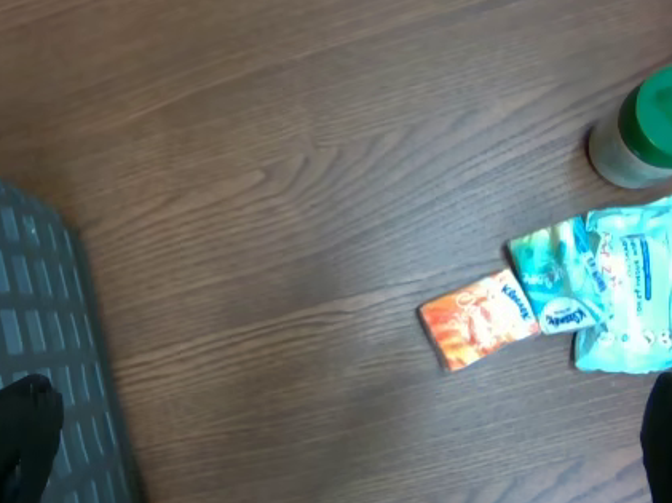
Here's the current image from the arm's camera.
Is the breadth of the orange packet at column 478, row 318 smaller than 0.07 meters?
yes
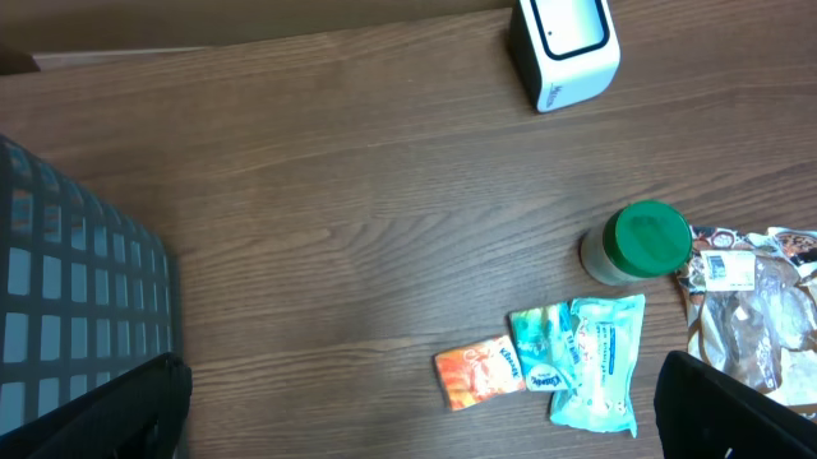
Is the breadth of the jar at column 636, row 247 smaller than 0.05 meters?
no
